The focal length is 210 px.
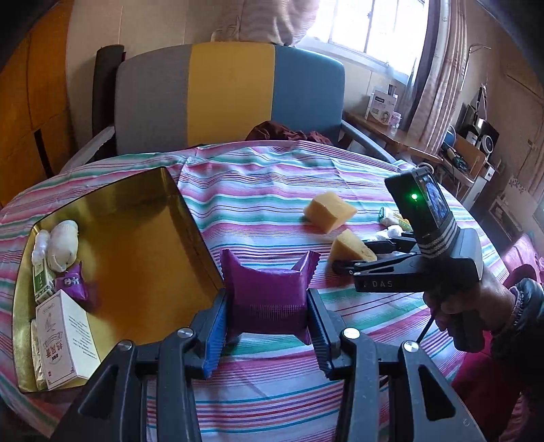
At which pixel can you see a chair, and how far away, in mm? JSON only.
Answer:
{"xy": [231, 91], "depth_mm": 735}

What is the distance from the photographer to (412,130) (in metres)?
1.159

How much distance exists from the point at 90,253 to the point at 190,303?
0.592ft

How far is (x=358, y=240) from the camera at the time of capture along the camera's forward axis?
0.259 m

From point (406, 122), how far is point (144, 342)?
1853 mm

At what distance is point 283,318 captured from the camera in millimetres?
100

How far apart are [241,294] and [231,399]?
0.400ft

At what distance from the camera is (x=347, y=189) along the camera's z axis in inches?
16.24

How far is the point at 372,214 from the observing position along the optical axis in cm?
36.9

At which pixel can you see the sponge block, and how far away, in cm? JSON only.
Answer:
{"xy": [352, 249], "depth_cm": 23.8}

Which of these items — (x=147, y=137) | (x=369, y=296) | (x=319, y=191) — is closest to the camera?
(x=369, y=296)

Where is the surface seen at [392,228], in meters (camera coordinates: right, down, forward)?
(0.193, -0.014, 0.282)

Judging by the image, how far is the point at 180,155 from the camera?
436mm

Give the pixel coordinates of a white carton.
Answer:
(65, 336)

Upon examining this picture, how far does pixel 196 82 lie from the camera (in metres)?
0.678

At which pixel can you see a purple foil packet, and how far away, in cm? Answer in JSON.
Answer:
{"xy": [265, 289], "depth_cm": 10.3}

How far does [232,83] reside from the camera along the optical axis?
0.715m

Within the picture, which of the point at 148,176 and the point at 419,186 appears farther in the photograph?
the point at 148,176

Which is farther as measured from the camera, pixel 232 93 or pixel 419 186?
pixel 232 93

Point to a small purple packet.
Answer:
[73,283]

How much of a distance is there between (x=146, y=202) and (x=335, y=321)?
1.095 ft

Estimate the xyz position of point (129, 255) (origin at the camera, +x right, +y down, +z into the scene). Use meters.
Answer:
(-0.183, 0.023, 0.233)

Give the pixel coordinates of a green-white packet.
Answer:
(42,283)
